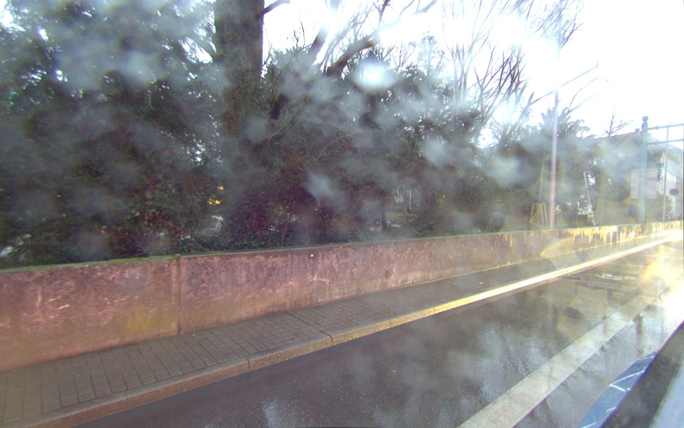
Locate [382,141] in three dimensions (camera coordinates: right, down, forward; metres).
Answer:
(1.27, -1.86, 9.97)

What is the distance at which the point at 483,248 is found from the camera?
8.16 metres

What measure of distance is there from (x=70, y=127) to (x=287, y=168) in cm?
330

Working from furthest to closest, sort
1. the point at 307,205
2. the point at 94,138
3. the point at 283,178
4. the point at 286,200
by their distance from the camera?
1. the point at 307,205
2. the point at 286,200
3. the point at 283,178
4. the point at 94,138

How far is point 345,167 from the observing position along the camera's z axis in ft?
23.4

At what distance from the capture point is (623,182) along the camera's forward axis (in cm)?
3021

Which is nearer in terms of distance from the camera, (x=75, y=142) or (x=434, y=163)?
(x=75, y=142)

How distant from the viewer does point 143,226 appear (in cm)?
555

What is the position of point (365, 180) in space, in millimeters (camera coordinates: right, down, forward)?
(572, -579, 7215)

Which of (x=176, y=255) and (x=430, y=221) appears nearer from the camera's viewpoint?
(x=176, y=255)

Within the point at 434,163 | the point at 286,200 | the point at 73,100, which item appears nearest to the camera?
the point at 73,100

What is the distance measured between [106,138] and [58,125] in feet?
3.52

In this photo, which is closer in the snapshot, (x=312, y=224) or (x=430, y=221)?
(x=312, y=224)

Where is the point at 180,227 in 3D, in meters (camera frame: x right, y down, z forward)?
(-9.97, 1.08, 22.48)

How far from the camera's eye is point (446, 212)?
951 cm

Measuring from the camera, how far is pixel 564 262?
32.0 ft

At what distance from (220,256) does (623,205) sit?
3219 cm

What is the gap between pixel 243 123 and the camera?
6181 mm

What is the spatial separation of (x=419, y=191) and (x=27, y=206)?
7647mm

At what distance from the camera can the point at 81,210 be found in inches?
189

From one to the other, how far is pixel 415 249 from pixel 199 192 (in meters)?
3.86

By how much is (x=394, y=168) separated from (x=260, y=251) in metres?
4.04

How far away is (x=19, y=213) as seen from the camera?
4.34 metres
